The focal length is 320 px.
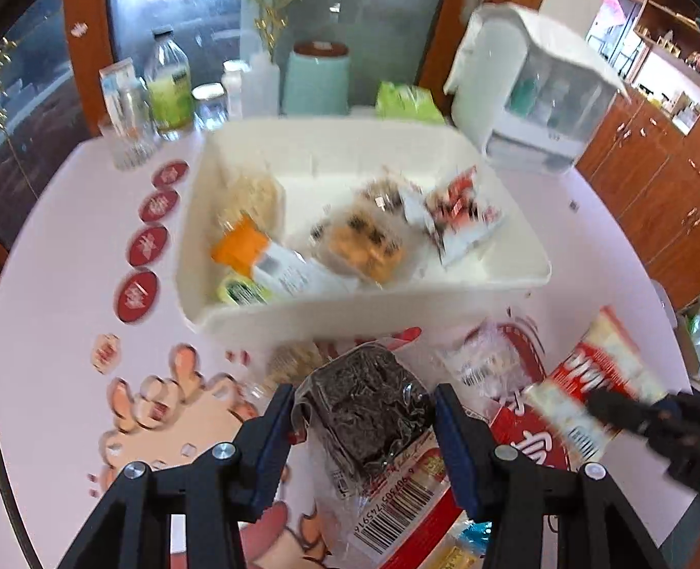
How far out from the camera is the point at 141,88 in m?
0.352

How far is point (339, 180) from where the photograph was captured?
15.68 inches

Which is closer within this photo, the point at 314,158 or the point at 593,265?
the point at 314,158

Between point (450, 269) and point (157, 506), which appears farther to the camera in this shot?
point (450, 269)

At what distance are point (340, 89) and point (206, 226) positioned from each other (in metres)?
0.329

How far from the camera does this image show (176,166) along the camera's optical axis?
15.43 inches

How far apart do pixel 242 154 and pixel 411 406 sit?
351 mm

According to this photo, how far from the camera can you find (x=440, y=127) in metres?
0.363

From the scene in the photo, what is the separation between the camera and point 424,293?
0.219 m

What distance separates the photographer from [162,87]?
35.1cm

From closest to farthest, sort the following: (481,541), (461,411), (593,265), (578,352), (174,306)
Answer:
(461,411) → (578,352) → (481,541) → (174,306) → (593,265)

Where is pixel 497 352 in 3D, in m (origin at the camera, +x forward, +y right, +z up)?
(0.253, 0.131, -0.058)

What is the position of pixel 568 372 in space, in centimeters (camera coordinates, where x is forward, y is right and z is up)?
(14.2, 12.4, -4.7)

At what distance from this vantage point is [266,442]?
0.080 meters

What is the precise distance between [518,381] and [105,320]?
0.409 meters

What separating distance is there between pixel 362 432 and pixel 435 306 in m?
0.166

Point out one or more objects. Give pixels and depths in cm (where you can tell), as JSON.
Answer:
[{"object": "puffed-grain packet", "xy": [295, 357], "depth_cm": 23.7}, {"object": "cookie pack", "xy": [598, 370], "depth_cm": 12.7}, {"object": "teal container", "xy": [315, 77], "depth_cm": 40.9}, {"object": "clear packet", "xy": [485, 365]}, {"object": "white bin", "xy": [362, 298], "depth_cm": 20.9}, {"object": "white appliance", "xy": [537, 92], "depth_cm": 39.4}]

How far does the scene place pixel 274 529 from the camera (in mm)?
181
